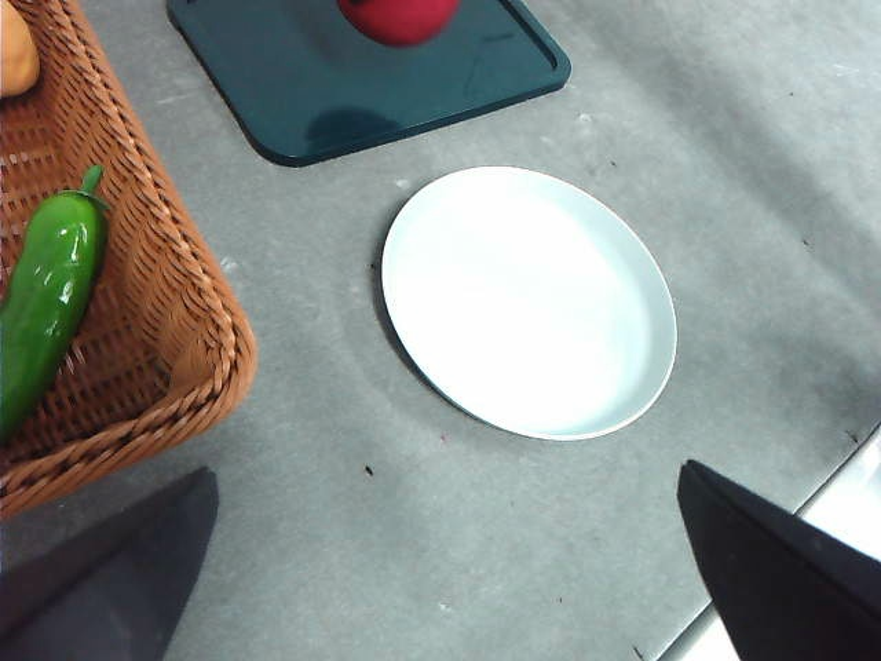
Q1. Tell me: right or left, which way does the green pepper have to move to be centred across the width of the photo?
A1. Right

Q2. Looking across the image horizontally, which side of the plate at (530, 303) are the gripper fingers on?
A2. Left

